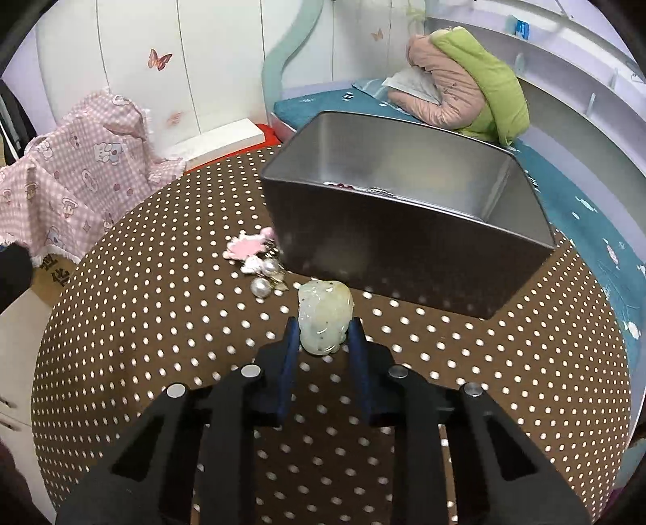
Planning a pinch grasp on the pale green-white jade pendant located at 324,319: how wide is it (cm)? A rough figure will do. 3 cm
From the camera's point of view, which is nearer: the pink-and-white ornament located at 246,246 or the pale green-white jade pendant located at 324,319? the pale green-white jade pendant
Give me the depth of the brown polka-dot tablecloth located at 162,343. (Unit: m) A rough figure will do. 0.12 m
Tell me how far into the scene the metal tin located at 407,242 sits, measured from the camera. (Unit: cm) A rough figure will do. 10 cm
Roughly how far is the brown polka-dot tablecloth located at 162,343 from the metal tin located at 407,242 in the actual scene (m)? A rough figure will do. 0.15 m
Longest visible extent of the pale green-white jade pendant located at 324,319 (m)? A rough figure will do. 0.04 m
